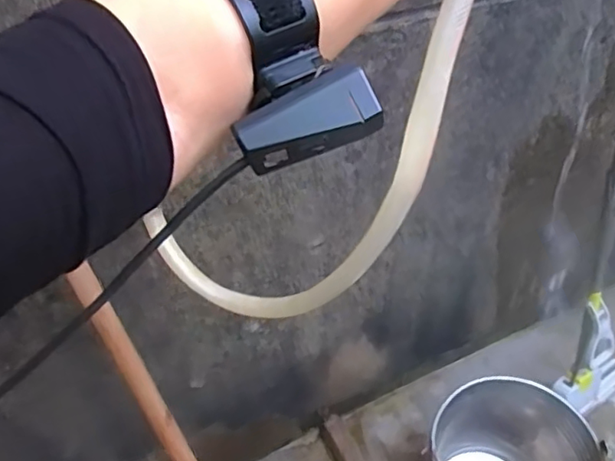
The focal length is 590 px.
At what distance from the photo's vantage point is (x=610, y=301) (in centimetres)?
161.0

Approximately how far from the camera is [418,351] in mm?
1346

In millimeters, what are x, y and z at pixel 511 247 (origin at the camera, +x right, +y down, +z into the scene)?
(446, 37, 1244)

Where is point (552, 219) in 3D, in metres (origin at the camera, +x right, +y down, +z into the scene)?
(0.527, -0.024, 1.222)

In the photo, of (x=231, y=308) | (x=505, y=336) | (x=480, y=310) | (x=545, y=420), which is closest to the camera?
(x=231, y=308)

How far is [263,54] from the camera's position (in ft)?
0.91

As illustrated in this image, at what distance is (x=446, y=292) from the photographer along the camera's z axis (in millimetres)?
1228

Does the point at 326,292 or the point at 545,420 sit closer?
the point at 326,292

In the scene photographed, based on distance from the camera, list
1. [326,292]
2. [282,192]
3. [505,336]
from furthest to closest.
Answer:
1. [505,336]
2. [282,192]
3. [326,292]

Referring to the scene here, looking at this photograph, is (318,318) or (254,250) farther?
(318,318)

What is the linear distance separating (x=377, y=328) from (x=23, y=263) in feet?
3.35

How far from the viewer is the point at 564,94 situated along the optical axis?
102.4 centimetres

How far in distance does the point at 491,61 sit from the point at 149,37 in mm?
712

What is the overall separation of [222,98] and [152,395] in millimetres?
544

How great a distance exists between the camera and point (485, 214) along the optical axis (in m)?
1.13

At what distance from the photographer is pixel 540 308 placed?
4.697ft

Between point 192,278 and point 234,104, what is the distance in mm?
320

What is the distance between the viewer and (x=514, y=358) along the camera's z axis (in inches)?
57.43

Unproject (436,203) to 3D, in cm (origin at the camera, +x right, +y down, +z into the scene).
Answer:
(23.2, -4.9, 104.0)

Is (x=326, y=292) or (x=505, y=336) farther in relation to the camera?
(x=505, y=336)

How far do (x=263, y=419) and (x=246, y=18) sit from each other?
1.08m

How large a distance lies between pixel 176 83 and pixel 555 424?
1.06 metres

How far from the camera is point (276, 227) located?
0.92 m
